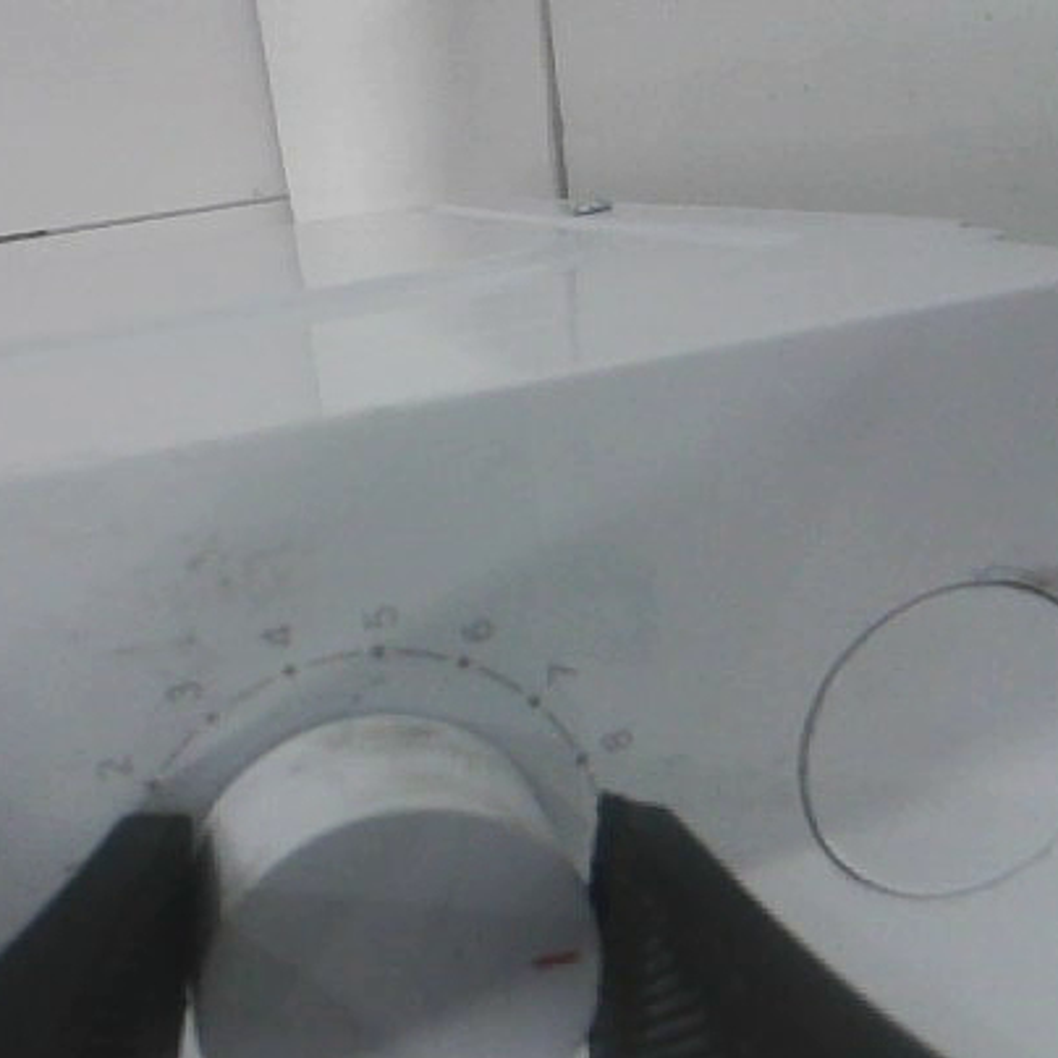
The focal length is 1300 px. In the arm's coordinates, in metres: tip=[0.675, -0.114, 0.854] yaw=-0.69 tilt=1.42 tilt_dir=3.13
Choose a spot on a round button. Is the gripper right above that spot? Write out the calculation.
Round button: at (959, 742)
Where the gripper would land: (388, 917)
Gap right in the picture: about -0.009 m, after correcting for the viewing angle (in raw pixels, the point is right of the landing spot)
Gap up in the picture: about -0.006 m, after correcting for the viewing angle (in raw pixels, the point is above the landing spot)
Picture right, in the arm's axes = (cos(yaw), sin(yaw)) = (cos(-0.69), sin(-0.69)) = (0.771, -0.637)
Picture up, in the arm's axes = (-sin(yaw), cos(yaw)) = (0.637, 0.771)
Move = gap right * picture right + gap up * picture up = -0.009 * (0.771, -0.637) + (-0.006) * (0.637, 0.771) = (-0.011, 0.001) m
New position = tip + move = (0.675, -0.114) + (-0.011, 0.001) = (0.664, -0.113) m
Distance to move = sqrt((-0.011)^2 + 0.001^2) = 0.011 m
Lined up (within 0.02 m)? 0.011 < 0.02, so yes
